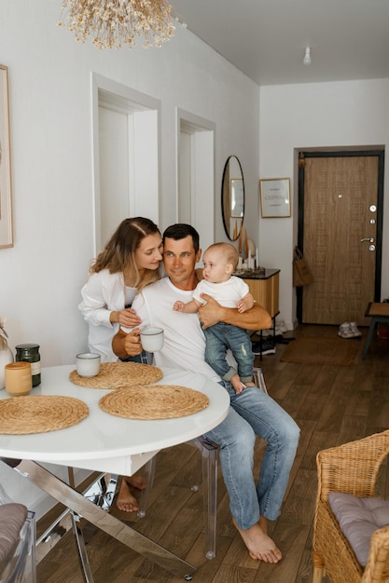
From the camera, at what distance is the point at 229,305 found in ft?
8.97

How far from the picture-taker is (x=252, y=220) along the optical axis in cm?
665

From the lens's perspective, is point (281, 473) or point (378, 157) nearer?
point (281, 473)

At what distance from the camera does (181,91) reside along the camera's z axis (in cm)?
442

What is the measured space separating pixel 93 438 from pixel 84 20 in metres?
1.21

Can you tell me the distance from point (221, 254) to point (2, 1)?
1301mm

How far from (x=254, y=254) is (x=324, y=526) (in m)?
4.52

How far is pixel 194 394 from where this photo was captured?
6.86ft

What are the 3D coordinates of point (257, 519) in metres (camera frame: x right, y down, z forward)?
(0.24, 0.87, 2.45)

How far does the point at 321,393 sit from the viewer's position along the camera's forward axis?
4.66 m

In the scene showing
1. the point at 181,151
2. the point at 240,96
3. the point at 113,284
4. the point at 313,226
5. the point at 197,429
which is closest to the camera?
the point at 197,429

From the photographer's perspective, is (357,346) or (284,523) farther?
(357,346)

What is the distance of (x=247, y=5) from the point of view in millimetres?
4008

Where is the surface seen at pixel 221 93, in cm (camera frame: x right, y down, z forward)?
(23, -166, 534)

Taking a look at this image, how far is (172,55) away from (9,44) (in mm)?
1899

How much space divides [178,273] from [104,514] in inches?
44.0

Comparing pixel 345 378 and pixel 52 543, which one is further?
pixel 345 378

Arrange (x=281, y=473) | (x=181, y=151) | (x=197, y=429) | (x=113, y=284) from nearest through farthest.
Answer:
1. (x=197, y=429)
2. (x=281, y=473)
3. (x=113, y=284)
4. (x=181, y=151)

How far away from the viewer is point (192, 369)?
8.84 feet

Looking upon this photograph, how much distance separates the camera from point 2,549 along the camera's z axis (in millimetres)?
1657

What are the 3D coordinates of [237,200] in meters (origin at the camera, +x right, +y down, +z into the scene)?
(0.40, -0.85, 5.96)

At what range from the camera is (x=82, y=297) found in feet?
10.3

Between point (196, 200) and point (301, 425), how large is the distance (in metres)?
2.14
